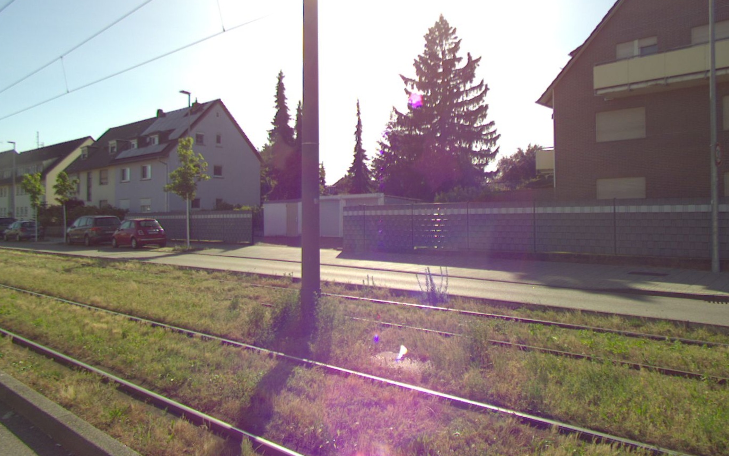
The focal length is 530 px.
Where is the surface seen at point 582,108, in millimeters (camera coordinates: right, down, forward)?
(9381, -5002, 22369)

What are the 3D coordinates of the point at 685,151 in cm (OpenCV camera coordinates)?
(1216, -283, 1969)

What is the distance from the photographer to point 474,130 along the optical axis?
45128mm

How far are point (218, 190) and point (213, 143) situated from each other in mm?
4132

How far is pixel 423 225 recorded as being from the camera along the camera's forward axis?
20245mm

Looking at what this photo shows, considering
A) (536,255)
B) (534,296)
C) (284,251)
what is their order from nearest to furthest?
(534,296)
(536,255)
(284,251)

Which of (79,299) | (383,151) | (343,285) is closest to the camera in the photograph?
(79,299)

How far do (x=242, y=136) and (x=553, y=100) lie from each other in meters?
33.1

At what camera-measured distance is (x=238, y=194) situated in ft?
162

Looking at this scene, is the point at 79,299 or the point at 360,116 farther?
the point at 360,116

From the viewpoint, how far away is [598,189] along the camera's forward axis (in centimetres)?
2209

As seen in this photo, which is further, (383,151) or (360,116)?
(383,151)

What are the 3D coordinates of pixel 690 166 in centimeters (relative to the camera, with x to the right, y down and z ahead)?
(1224, -226, 1957)

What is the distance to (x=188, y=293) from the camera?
11289mm

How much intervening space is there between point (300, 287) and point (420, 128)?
37.2m

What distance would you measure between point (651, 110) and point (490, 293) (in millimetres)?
14013

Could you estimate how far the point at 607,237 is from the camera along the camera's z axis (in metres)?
15.8

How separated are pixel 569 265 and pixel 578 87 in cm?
973

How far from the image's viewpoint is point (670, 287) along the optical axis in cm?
1181

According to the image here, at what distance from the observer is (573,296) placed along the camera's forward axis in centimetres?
1112

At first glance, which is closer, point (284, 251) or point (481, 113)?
point (284, 251)

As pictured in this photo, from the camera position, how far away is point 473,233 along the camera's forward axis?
18.8m

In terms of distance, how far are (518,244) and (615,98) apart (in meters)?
8.24
